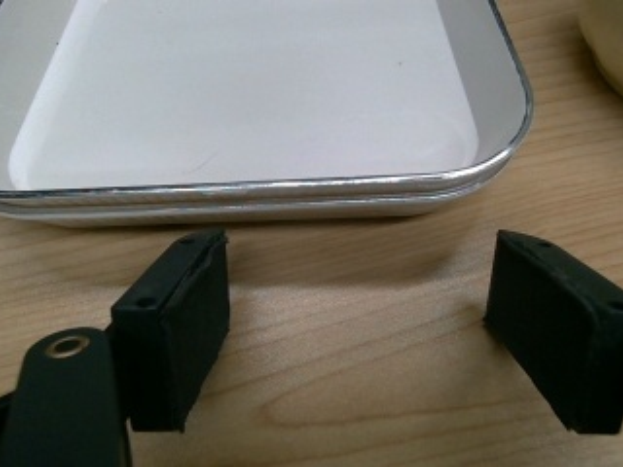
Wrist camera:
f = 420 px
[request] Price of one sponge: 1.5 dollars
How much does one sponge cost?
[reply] One sponge costs 1.5 dollars.
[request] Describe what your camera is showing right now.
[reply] My black gripper fingers are open above a wood-grain surface, with a white, metal-rimmed tray just ahead and part of a pale yellowish object at the upper right.
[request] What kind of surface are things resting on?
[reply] A light wood-grain tabletop.
[request] How far does the camera sit from the white metal-rimmed tray seen at [248, 100]? In centimetres, please. Answer in a sentence.
[reply] It's roughly 13.9cm from the lens.
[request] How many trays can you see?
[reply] I can see one tray.
